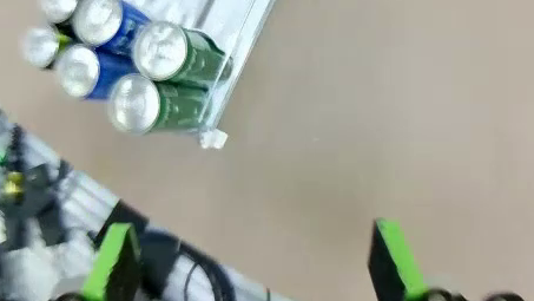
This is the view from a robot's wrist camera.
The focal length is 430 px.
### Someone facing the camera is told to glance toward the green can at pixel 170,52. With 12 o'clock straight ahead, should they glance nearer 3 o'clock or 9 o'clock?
3 o'clock

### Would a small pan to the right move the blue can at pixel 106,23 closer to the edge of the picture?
yes

